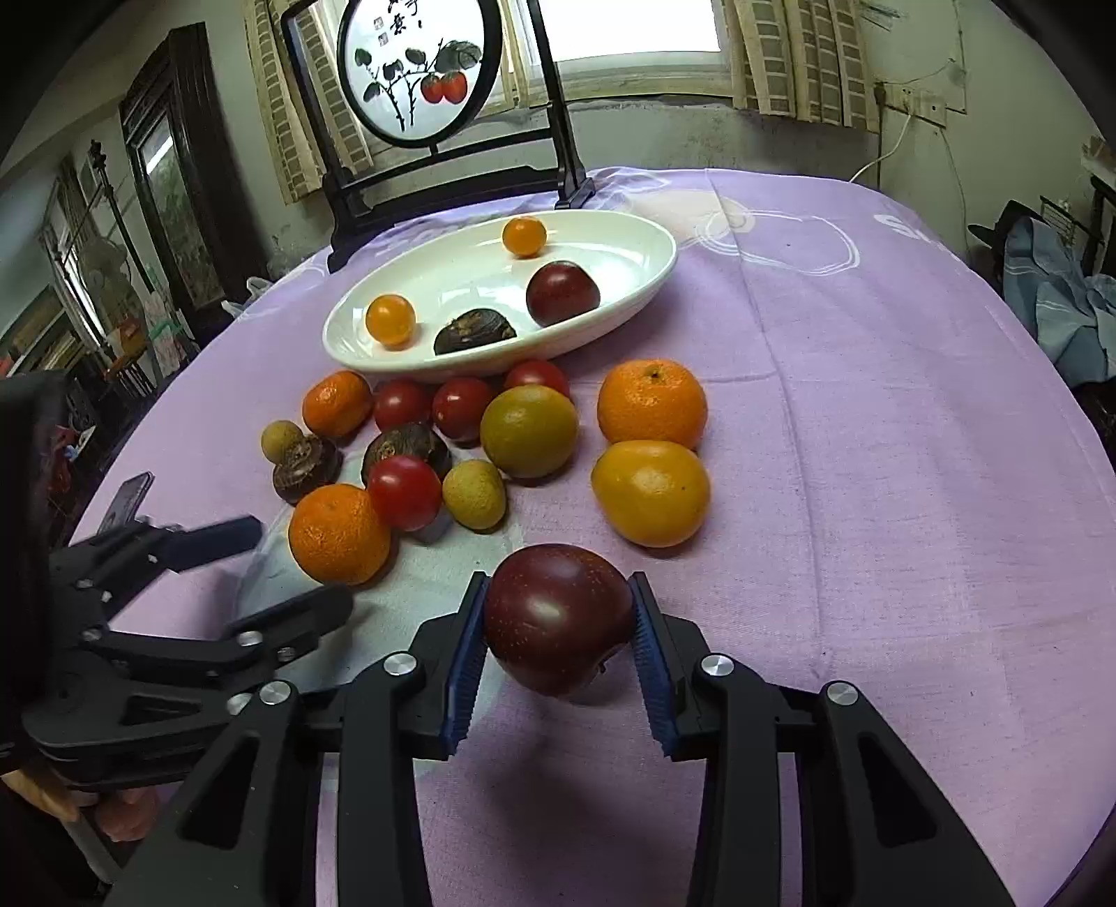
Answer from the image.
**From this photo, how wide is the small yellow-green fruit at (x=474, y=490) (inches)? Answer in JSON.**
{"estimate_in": 0.9}

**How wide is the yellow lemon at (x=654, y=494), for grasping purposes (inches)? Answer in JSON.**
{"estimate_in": 1.5}

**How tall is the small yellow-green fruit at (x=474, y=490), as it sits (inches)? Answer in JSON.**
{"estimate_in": 0.8}

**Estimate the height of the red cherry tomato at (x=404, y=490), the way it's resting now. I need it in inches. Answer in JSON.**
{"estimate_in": 1.3}

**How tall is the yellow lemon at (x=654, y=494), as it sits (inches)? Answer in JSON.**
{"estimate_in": 1.2}

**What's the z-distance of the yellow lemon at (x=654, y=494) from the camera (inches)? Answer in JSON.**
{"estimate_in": 5.2}

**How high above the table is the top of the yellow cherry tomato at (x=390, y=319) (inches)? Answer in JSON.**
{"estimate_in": 1.6}

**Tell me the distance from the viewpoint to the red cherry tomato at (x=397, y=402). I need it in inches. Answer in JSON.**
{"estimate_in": 8.0}

